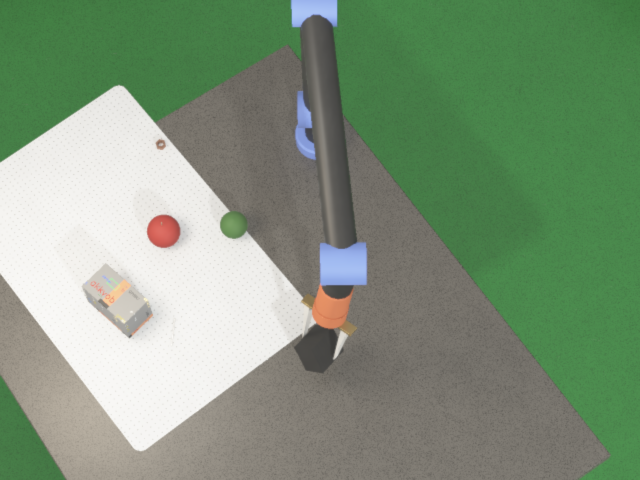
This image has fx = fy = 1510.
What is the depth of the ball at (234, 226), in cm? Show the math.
Real span ≈ 5.4 cm
Opposite edges: (234, 211), (234, 238)
Span in pixels = 238 − 211 = 27 px
Depth = focal length × real span / span in pixels = 1510 × 5.4 / 27 = 302.0 cm
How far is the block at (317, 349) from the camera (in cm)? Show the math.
Real span ≈ 8.6 cm
Opposite edges: (303, 364), (335, 333)
Span in pixels = √((335 − 303)² + (364 − 333)²) = 45 px
Depth = focal length × real span / span in pixels = 1510 × 8.6 / 45 = 288.6 cm
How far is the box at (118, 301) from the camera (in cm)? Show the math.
Real span ≈ 13.8 cm
Opposite edges: (91, 277), (143, 323)
Span in pixels = √((143 − 91)² + (323 − 277)²) = 69 px
Depth = focal length × real span / span in pixels = 1510 × 13.8 / 69 = 302.0 cm
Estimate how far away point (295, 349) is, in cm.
289.5
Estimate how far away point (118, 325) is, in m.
2.980
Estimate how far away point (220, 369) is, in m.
2.972
